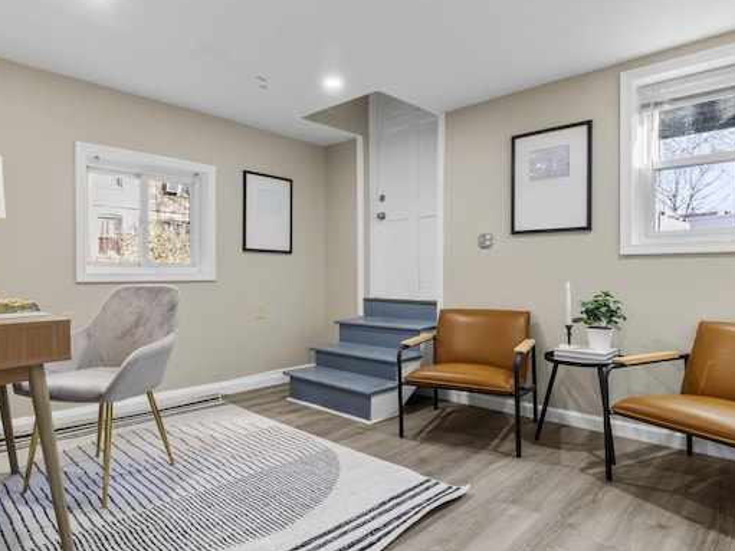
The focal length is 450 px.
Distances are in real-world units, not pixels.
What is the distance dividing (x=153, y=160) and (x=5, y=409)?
2.01 m

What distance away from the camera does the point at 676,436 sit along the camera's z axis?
2671 millimetres

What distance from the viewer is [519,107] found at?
3.33 meters

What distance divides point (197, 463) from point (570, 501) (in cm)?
184

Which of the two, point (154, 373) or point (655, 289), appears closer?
point (154, 373)

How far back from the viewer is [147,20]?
2.35 meters

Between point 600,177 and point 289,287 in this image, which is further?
point 289,287

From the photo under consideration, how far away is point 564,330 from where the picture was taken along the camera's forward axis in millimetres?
3098

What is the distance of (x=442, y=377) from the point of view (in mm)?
2710

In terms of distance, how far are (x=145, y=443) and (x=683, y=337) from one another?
3.22 metres

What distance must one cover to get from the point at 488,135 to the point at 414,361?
5.92ft

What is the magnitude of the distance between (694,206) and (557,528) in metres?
2.08

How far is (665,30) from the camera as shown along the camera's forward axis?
2547 millimetres

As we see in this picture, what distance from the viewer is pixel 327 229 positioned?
471cm

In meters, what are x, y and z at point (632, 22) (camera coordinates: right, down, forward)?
(1.39, -1.33, 2.46)

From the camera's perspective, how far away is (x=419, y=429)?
2.97m

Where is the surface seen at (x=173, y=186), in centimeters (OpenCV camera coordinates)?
(-159, -73, 366)

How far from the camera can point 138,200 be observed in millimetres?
3465

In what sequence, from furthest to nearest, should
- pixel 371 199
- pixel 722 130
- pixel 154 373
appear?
pixel 371 199 > pixel 722 130 > pixel 154 373

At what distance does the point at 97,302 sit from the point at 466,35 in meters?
2.94

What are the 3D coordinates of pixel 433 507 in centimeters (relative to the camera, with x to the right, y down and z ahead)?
(28, 99, 191)

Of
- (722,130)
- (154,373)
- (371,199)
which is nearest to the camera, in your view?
(154,373)

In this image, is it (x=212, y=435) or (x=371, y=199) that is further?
(x=371, y=199)
